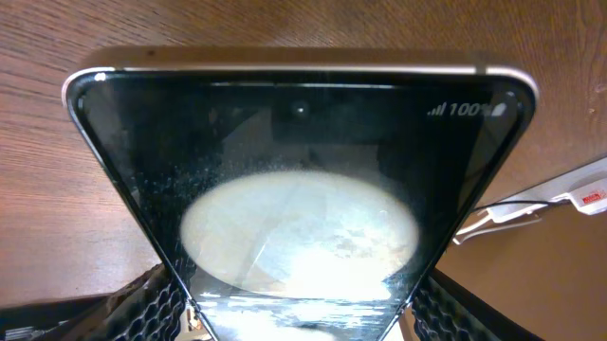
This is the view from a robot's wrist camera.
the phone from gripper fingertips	52 millimeters
